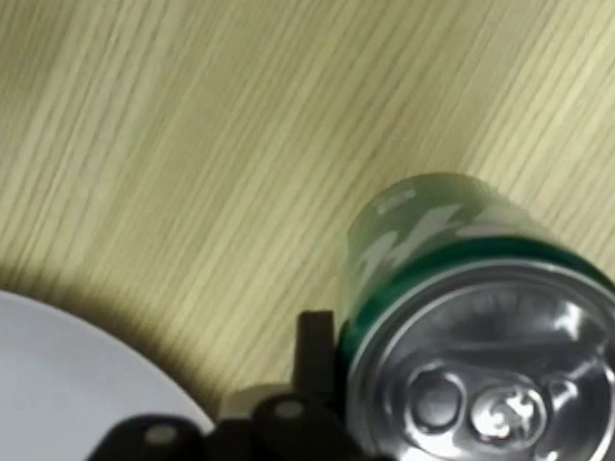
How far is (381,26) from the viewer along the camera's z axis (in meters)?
0.288

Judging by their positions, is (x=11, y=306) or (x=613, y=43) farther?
(x=11, y=306)

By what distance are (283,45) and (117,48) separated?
2.34 inches

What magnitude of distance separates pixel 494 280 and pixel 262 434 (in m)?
0.048

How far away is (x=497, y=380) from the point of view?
13.8cm

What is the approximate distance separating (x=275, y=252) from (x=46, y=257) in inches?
3.52

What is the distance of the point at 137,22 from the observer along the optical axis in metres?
0.295

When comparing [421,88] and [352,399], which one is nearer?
[352,399]

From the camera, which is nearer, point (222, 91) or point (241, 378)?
point (222, 91)

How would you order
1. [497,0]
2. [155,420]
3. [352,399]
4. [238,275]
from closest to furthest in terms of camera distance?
[155,420], [352,399], [497,0], [238,275]

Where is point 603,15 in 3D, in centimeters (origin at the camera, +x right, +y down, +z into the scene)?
(10.1, -7.3, 28.1)

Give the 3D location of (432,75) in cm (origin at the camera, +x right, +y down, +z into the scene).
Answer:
(4.4, -5.5, 29.1)

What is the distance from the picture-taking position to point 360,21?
28.9cm

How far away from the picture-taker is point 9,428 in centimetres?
33.2

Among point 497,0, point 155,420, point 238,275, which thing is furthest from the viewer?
point 238,275

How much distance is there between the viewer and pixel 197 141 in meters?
0.303

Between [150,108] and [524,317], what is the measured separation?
0.198 m

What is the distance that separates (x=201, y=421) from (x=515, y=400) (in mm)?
206

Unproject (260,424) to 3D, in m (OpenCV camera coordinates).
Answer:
(-0.007, 0.029, 0.119)

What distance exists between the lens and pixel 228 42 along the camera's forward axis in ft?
0.965

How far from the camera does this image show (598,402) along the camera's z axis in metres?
0.137

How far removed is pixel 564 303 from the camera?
0.137 metres

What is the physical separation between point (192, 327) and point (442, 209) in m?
0.167
